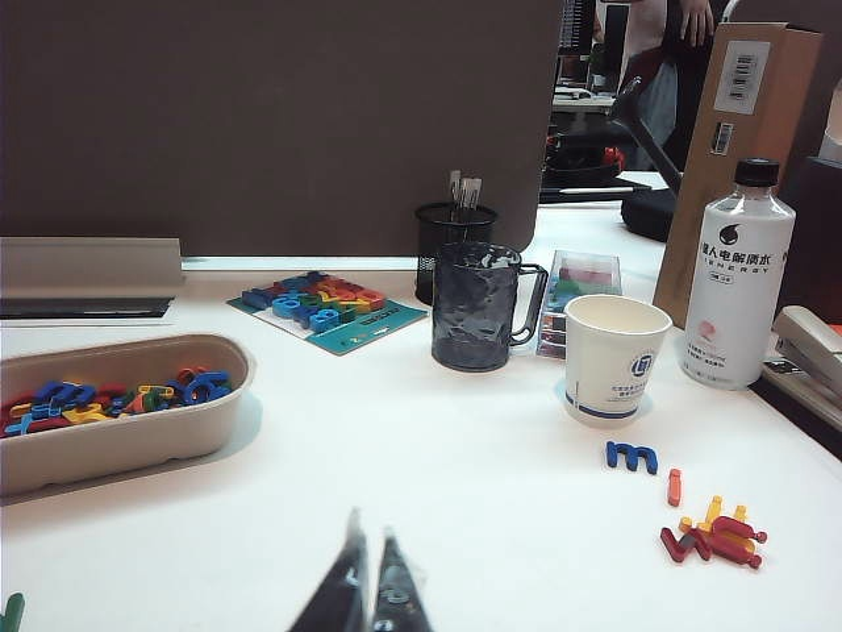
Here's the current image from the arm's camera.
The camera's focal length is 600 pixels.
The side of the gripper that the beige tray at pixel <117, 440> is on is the left.
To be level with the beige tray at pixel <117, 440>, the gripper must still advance 20.4cm.
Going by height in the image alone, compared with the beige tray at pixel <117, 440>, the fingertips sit lower.
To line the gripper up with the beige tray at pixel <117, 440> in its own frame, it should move 18.3cm to the left and 17.3cm down.
